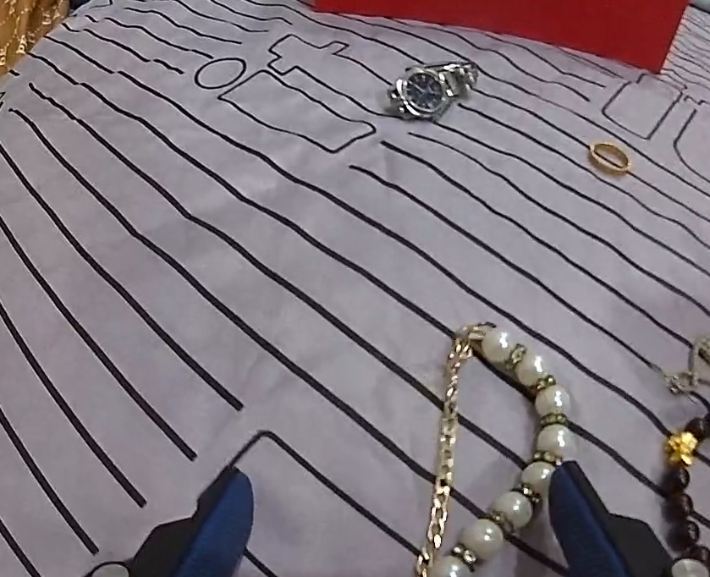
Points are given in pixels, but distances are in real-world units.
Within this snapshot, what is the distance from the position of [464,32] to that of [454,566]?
0.913ft

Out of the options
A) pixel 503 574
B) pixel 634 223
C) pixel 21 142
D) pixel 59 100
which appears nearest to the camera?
pixel 503 574

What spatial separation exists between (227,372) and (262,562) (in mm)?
54

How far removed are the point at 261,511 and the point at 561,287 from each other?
0.12 metres

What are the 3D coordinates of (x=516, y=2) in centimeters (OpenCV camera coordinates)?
(9.2, -17.4, 26.8)

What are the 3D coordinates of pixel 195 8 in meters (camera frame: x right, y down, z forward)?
(-0.109, -0.189, 0.302)

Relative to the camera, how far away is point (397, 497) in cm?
12.1

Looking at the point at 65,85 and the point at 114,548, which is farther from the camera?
the point at 65,85

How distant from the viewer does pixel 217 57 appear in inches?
9.94

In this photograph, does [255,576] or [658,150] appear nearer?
[255,576]

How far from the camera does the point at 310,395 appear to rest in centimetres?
13.9

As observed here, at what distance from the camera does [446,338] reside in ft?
0.49

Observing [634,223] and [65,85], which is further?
[65,85]

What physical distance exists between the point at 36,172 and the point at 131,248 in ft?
0.26

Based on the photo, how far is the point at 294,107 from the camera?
222 millimetres

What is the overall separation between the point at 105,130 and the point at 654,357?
241 mm

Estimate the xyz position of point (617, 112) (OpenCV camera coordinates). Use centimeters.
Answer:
(13.4, -9.5, 23.6)

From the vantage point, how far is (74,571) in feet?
0.34

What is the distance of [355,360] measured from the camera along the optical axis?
146 mm

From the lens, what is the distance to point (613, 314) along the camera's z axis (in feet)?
0.52

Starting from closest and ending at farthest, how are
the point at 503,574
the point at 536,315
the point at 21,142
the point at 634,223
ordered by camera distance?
the point at 503,574 → the point at 536,315 → the point at 634,223 → the point at 21,142

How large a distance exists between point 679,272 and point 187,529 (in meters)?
0.18

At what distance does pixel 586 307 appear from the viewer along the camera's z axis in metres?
0.16
